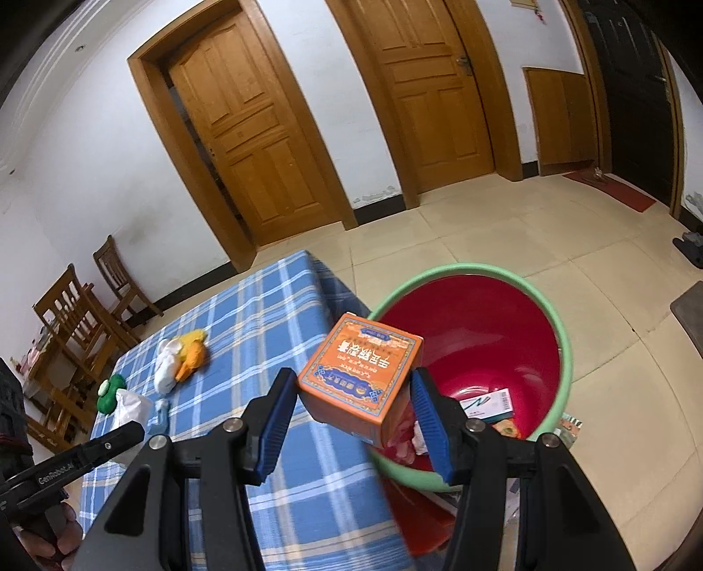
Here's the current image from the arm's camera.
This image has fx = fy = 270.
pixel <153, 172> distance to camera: 135.0 cm
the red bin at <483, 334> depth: 35.3 cm
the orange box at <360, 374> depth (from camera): 11.4 cm
